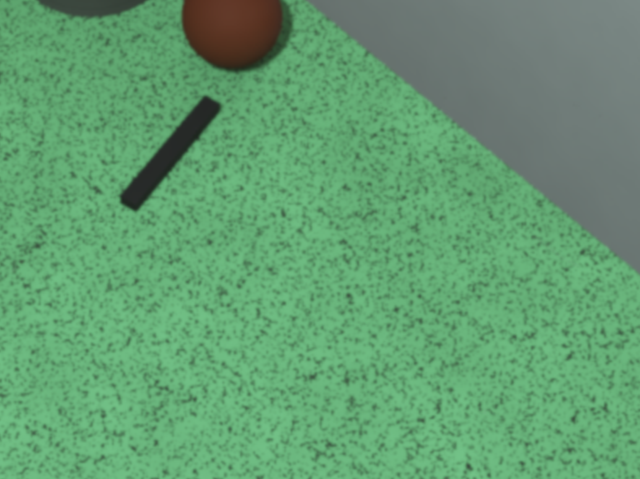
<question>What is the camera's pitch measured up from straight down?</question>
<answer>31 degrees</answer>
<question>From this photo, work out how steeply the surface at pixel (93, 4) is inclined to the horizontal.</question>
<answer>90 degrees</answer>
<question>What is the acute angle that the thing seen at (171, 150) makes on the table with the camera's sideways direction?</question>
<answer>58 degrees</answer>
